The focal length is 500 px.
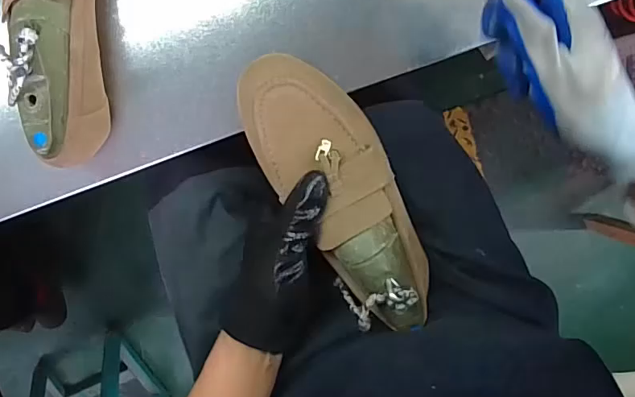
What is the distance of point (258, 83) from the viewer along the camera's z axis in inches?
13.39

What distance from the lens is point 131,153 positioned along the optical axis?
375 mm

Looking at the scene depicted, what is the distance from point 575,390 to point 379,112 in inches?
10.93

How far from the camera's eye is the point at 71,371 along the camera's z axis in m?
1.115

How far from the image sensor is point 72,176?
377 mm

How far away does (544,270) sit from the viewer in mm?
1135

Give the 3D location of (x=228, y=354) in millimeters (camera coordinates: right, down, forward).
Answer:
(-66, 122, 367)

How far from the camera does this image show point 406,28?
14.57 inches

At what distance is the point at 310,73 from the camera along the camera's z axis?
13.73 inches

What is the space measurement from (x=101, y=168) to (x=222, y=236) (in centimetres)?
12.0

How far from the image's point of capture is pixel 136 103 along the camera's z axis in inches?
14.39

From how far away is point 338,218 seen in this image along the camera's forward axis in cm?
34.6

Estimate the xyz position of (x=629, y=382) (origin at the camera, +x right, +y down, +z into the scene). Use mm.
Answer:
(190, 115, 241)

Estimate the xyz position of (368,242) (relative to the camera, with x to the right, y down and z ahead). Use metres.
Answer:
(0.036, 0.031, 0.347)
